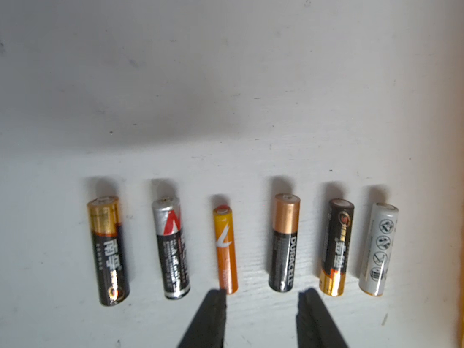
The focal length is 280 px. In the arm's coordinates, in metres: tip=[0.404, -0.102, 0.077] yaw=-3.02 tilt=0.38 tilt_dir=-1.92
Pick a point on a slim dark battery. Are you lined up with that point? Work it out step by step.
Slim dark battery: at (103, 208)
Spot straight below the gripper: (244, 221)
Error right in the picture ~ -0.068 m
Error up in the picture ~ 0.015 m
Picture right, in the arm's axes = (cos(yaw), sin(yaw)) = (cos(-3.02), sin(-3.02)) = (-0.993, -0.121)
Picture up, in the arm's axes = (-sin(yaw), cos(yaw)) = (0.121, -0.993)
Move = error right * picture right + error up * picture up = -0.068 * (-0.993, -0.121) + 0.015 * (0.121, -0.993) = (0.069, -0.007) m
Goal = tip + move = (0.404, -0.102) + (0.069, -0.007) = (0.473, -0.109) m
Length of the move = sqrt(0.069**2 + (-0.007)**2) = 0.069 m
Lined up (within 0.02 m)? 0.069 >= 0.02, so no
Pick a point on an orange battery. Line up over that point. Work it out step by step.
Orange battery: at (224, 222)
Spot straight below the gripper: (244, 221)
Error right in the picture ~ -0.012 m
Error up in the picture ~ 0.004 m
Picture right, in the arm's axes = (cos(yaw), sin(yaw)) = (cos(-3.02), sin(-3.02)) = (-0.993, -0.121)
Picture up, in the arm's axes = (-sin(yaw), cos(yaw)) = (0.121, -0.993)
Move = error right * picture right + error up * picture up = -0.012 * (-0.993, -0.121) + 0.004 * (0.121, -0.993) = (0.012, -0.003) m
Goal = tip + move = (0.404, -0.102) + (0.012, -0.003) = (0.416, -0.105) m
Length of the move = sqrt(0.012**2 + (-0.003)**2) = 0.012 m
Already lined up (within 0.02 m)? 0.012 < 0.02, so yes
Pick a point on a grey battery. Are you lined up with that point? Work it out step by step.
Grey battery: at (384, 212)
Spot straight below the gripper: (244, 221)
Error right in the picture ~ 0.076 m
Error up in the picture ~ 0.005 m
Picture right, in the arm's axes = (cos(yaw), sin(yaw)) = (cos(-3.02), sin(-3.02)) = (-0.993, -0.121)
Picture up, in the arm's axes = (-sin(yaw), cos(yaw)) = (0.121, -0.993)
Move = error right * picture right + error up * picture up = 0.076 * (-0.993, -0.121) + 0.005 * (0.121, -0.993) = (-0.075, -0.014) m
Goal = tip + move = (0.404, -0.102) + (-0.075, -0.014) = (0.329, -0.116) m
Length of the move = sqrt((-0.075)**2 + (-0.014)**2) = 0.076 m
Lined up (within 0.02 m)? 0.076 >= 0.02, so no
